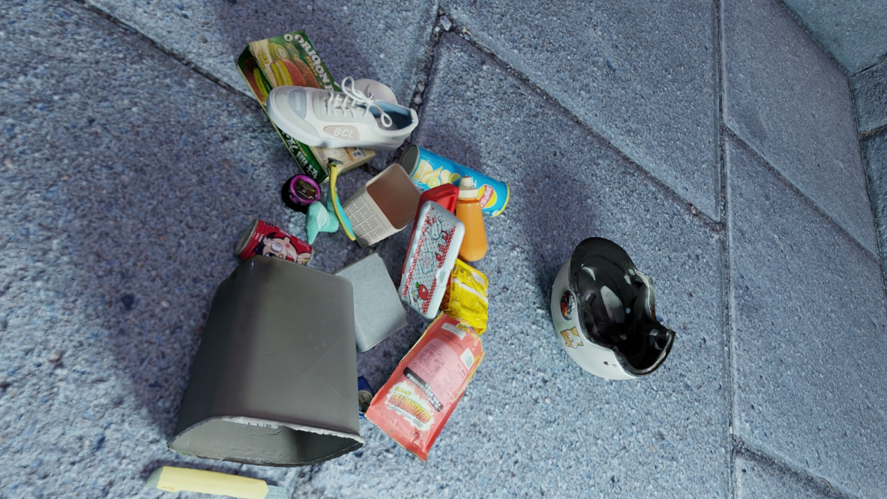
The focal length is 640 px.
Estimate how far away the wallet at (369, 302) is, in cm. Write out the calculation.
Endpoints: (352, 263), (385, 338)
Actual span ≈ 12.9 cm
Span in the image = √((385 − 352)² + (338 − 263)²) = 82 px
Distance = focal length × actual span ÷ span in the image = 640 × 12.9 ÷ 82 = 100.7 cm
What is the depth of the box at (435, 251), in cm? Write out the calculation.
Endpoints: (451, 183), (416, 312)
Actual span ≈ 21.0 cm
Span in the image = √((451 − 416)² + (312 − 183)²) = 134 px
Distance = focal length × actual span ÷ span in the image = 640 × 21.0 ÷ 134 = 100.3 cm
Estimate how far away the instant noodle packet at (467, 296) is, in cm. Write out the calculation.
Endpoints: (458, 258), (480, 334)
Actual span ≈ 13.7 cm
Span in the image = √((480 − 458)² + (334 − 258)²) = 79 px
Distance = focal length × actual span ÷ span in the image = 640 × 13.7 ÷ 79 = 111.0 cm
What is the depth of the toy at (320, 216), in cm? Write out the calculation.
Endpoints: (327, 188), (310, 244)
Actual span ≈ 9.1 cm
Span in the image = √((327 − 310)² + (244 − 188)²) = 59 px
Distance = focal length × actual span ÷ span in the image = 640 × 9.1 ÷ 59 = 98.7 cm
